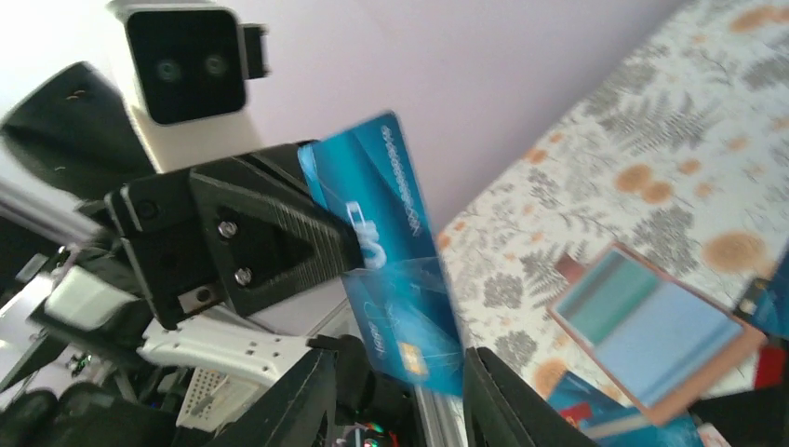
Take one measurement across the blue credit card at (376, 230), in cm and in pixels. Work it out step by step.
Real size ≈ 8.1 cm
Edge pixels: (346, 132), (424, 385)
Size in the image = sqrt((424 - 346)^2 + (385 - 132)^2) = 265 px
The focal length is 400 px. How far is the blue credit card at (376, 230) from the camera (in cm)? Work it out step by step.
Distance from the camera = focal length * real size / size in the image = 400 * 8.1 / 265 = 12.2 cm
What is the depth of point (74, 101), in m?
0.198
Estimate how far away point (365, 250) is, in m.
0.124
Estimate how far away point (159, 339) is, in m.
0.449
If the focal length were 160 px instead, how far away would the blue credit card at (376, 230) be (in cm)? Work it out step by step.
Distance from the camera = focal length * real size / size in the image = 160 * 8.1 / 265 = 4.9 cm
